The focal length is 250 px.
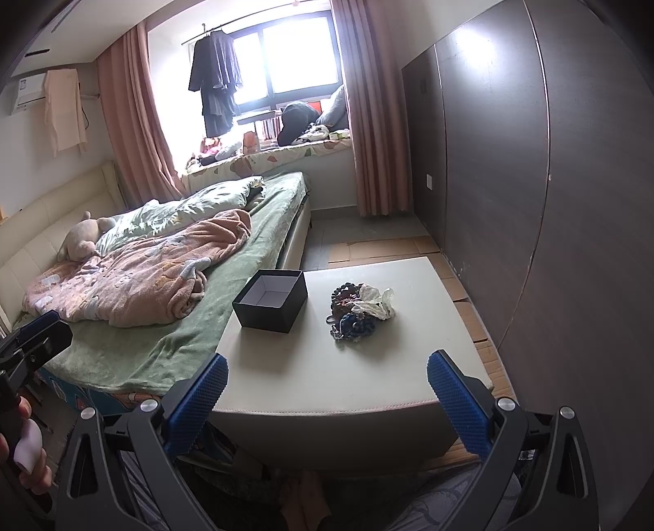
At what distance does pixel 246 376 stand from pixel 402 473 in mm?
521

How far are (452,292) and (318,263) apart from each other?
797mm

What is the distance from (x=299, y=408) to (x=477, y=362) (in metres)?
0.269

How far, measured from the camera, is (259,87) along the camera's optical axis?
235.7 centimetres

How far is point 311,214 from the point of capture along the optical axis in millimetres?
2105

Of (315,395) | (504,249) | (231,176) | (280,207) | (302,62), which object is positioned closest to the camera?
(315,395)

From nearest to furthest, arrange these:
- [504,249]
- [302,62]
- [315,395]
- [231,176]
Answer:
[315,395], [504,249], [231,176], [302,62]

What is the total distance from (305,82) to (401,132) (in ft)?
5.089

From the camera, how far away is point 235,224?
34.23 inches

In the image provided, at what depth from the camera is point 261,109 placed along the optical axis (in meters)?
2.491

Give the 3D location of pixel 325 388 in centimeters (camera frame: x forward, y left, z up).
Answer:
(33.1, 0.3, -17.6)

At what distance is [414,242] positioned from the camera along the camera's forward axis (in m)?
1.575

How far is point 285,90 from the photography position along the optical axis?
2385 millimetres

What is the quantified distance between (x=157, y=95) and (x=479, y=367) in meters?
2.789

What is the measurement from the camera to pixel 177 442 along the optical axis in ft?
0.190

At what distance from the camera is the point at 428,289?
0.479 meters

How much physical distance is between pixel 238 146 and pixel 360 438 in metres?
2.784

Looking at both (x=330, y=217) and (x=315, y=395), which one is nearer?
(x=315, y=395)

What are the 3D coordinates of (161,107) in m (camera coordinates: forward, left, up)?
(1.623, 1.526, 1.505)

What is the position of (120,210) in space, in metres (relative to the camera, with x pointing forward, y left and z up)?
(1.948, 2.166, 0.617)

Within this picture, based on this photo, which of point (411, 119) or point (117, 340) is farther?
point (411, 119)

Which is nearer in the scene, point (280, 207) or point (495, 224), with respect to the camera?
point (495, 224)

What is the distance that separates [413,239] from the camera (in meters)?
1.622
